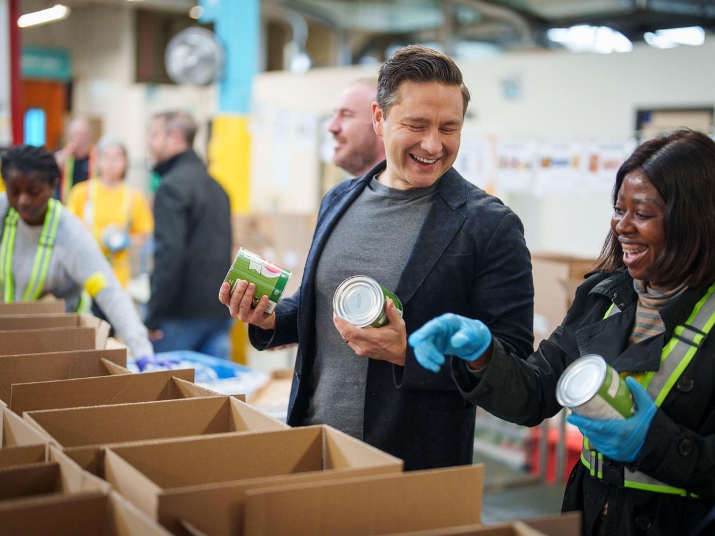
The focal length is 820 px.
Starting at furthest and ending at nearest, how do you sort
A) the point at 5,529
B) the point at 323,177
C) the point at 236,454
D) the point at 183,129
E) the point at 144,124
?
1. the point at 144,124
2. the point at 323,177
3. the point at 183,129
4. the point at 236,454
5. the point at 5,529

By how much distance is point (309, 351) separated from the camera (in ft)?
6.57

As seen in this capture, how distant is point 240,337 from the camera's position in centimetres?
607

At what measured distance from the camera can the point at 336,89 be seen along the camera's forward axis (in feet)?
33.8

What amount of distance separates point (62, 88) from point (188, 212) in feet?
40.6

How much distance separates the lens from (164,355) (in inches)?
141

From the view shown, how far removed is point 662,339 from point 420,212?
2.12ft

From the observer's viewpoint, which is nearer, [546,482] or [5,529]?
[5,529]

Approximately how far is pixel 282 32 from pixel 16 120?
9.02m

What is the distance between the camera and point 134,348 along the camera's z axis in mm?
2622

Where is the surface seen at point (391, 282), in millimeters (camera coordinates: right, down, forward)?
(78, 32, 1865)

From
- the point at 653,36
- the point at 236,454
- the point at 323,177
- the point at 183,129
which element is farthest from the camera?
the point at 323,177

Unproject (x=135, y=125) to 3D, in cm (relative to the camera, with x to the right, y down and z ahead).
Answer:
(-376, -241, 1400)

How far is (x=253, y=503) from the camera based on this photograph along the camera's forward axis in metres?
1.06

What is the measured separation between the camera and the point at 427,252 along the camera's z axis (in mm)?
1834

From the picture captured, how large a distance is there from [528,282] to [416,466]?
490 millimetres

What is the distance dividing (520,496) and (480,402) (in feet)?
11.1

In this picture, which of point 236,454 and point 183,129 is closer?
point 236,454

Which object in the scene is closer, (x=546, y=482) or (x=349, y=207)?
(x=349, y=207)

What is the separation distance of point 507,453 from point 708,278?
3974 millimetres

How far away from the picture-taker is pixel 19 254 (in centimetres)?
282

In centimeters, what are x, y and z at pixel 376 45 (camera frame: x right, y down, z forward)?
(28, -324, 1198)

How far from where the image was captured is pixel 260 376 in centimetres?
325
